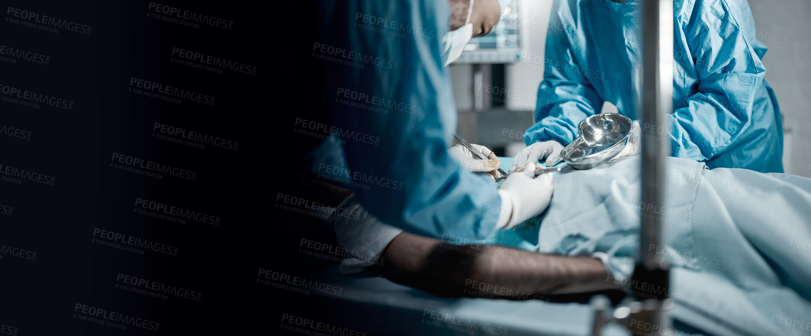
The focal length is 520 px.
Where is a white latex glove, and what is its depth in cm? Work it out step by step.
Pixel: (523, 196)
Endpoints: (499, 227), (542, 174)
Size in the image = sqrt((542 - 499)^2 + (227 - 174)^2) = 68 px
True size ≈ 15.8 cm
Depth = focal length * true size / size in the image = 520 * 15.8 / 68 = 120.8 cm
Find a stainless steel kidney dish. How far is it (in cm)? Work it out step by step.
Pixel: (598, 140)
Endpoints: (567, 163), (628, 119)
Size in the image = sqrt((628 - 567)^2 + (163 - 119)^2) = 75 px
True size ≈ 23.6 cm
Depth = focal length * true size / size in the image = 520 * 23.6 / 75 = 163.6 cm
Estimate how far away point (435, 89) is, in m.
0.996
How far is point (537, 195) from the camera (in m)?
1.207
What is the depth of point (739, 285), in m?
1.058
